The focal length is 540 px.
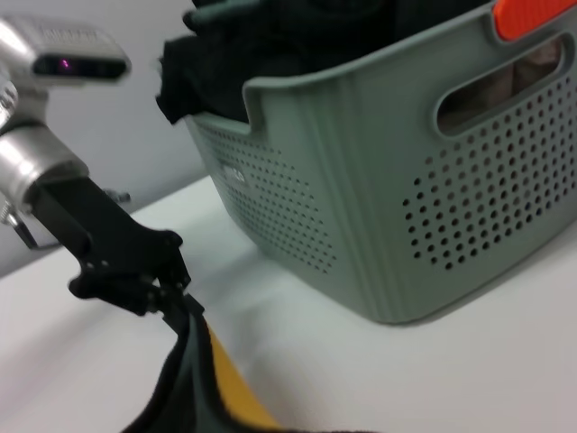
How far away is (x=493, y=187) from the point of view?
0.363 meters

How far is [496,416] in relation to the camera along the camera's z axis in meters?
0.307

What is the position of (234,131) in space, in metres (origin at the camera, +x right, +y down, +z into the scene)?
(-0.042, -0.061, 0.386)

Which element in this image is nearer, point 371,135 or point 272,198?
point 371,135

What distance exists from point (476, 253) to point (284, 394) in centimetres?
16.4

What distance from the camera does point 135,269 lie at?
14.32 inches

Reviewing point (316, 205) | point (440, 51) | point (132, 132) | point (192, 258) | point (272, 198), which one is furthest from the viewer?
point (132, 132)

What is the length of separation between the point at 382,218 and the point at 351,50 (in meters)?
0.130

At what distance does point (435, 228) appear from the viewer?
355mm

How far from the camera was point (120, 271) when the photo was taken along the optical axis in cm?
35.8

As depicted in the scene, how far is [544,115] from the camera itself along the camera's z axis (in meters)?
0.364

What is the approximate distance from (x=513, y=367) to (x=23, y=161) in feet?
1.150

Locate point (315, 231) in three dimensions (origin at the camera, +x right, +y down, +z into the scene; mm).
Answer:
(15, 9, 384)

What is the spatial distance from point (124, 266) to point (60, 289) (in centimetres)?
29.3

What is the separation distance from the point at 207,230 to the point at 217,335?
0.194 meters

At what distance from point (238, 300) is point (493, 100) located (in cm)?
26.4

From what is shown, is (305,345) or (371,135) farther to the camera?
(305,345)

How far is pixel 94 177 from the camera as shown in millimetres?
709

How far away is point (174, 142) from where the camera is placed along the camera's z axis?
74.4cm

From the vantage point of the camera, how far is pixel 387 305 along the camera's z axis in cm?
38.0

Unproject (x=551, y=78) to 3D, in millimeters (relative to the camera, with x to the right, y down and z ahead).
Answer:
(167, -91, 359)

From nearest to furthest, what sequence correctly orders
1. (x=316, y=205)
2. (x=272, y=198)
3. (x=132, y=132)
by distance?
(x=316, y=205) → (x=272, y=198) → (x=132, y=132)

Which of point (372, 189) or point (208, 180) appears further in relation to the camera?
point (208, 180)
